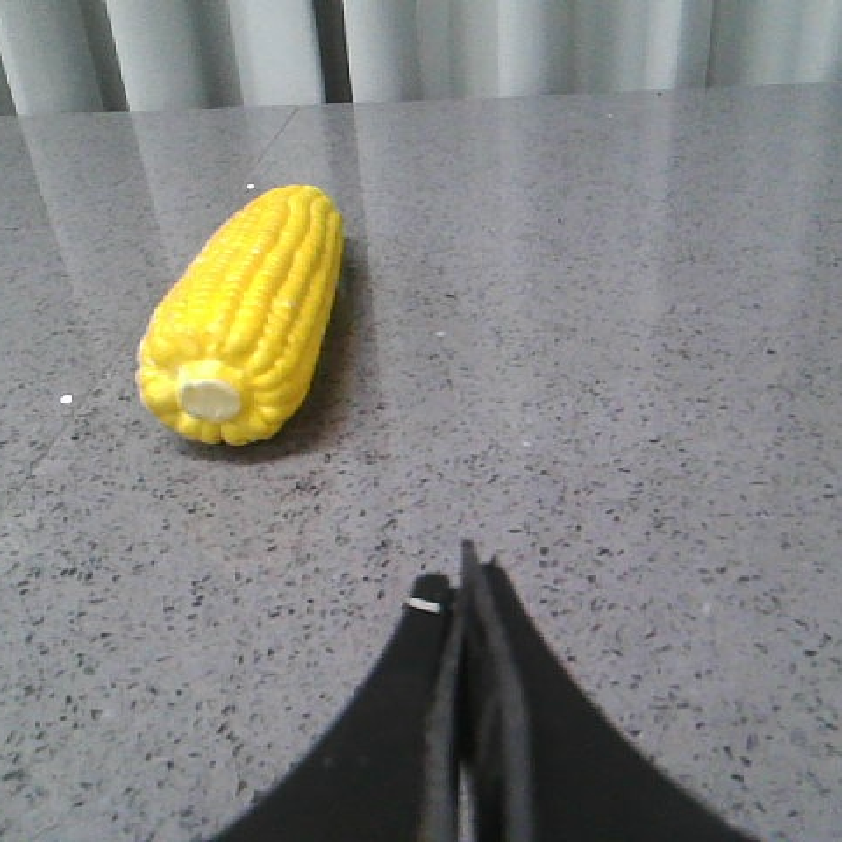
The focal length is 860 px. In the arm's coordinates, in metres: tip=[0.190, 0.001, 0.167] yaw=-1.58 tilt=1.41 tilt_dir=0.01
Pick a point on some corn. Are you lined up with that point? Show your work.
Corn: pixel (230, 346)
Spot straight below the gripper: below the picture
Error right in the picture ≈ -0.066 m
Error up in the picture ≈ 0.130 m
Picture right, in the arm's axes = (cos(yaw), sin(yaw)) = (cos(-1.58), sin(-1.58)) = (-0.009, -1.000)
Picture up, in the arm's axes = (-sin(yaw), cos(yaw)) = (1.000, -0.009)
Move = error right * picture right + error up * picture up = -0.066 * (-0.009, -1.000) + 0.130 * (1.000, -0.009) = (0.131, 0.065) m
New position = tip + move = (0.190, 0.001) + (0.131, 0.065) = (0.321, 0.066) m
Distance to move = sqrt(0.131^2 + 0.065^2) = 0.146 m
Lined up (within 0.02 m)? 0.146 >= 0.02, so no
